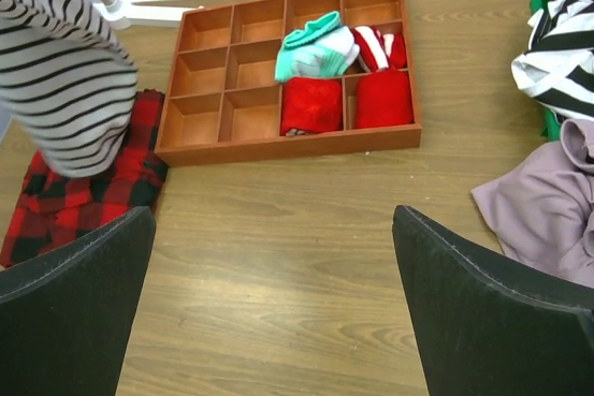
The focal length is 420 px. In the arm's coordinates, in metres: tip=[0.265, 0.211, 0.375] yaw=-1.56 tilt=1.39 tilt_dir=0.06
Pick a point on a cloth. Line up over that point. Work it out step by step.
Cloth: at (51, 58)
Going straight down, the gripper lands at: (366, 339)
Error right in the picture: about -0.290 m
Error up in the picture: about 0.263 m
Picture right, in the arm's axes = (cos(yaw), sin(yaw)) = (cos(-1.56), sin(-1.56)) = (0.011, -1.000)
Picture up, in the arm's axes = (-sin(yaw), cos(yaw)) = (1.000, 0.011)
Move = error right * picture right + error up * picture up = -0.290 * (0.011, -1.000) + 0.263 * (1.000, 0.011) = (0.260, 0.293) m
New position = tip + move = (0.265, 0.211) + (0.260, 0.293) = (0.525, 0.504) m
Distance to move = sqrt(0.260^2 + 0.293^2) = 0.392 m
Lined up before the move (within 0.02 m)? 0.392 >= 0.02, so no
